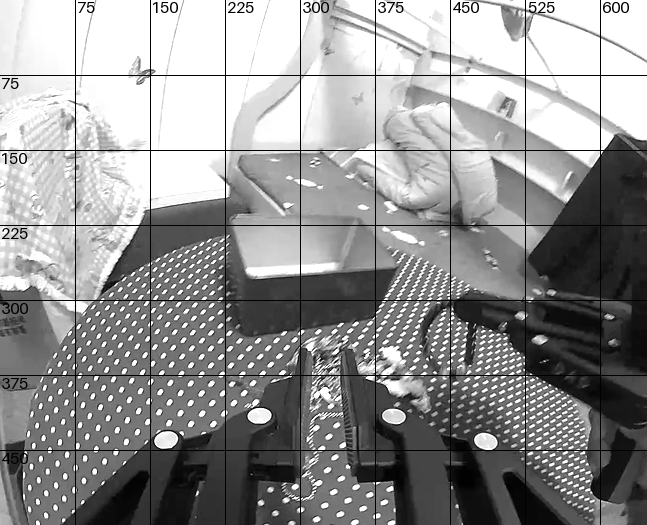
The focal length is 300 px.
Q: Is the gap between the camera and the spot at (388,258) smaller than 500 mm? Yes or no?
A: yes
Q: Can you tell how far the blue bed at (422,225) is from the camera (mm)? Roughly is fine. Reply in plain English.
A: Somewhere near 1275 mm.
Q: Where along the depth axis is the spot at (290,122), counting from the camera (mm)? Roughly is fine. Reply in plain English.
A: Close to 1507 mm.
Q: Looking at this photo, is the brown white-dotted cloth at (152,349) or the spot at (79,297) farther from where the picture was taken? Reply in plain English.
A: Looks like the spot at (79,297).
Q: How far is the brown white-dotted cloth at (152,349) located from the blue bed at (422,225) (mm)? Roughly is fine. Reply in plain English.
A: 1229 mm or so.
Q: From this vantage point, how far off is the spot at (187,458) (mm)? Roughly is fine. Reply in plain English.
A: The depth is 62 mm.
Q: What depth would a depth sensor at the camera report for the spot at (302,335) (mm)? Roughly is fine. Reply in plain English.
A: I'd estimate 269 mm.
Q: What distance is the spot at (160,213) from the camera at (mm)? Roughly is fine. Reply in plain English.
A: 1044 mm or so.
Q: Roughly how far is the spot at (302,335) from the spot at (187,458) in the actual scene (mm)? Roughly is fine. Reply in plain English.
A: That's roughly 209 mm.
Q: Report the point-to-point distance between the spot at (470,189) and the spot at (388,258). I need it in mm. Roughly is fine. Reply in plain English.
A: About 1195 mm.
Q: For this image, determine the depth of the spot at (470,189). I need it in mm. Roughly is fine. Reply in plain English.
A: Approximately 1254 mm.
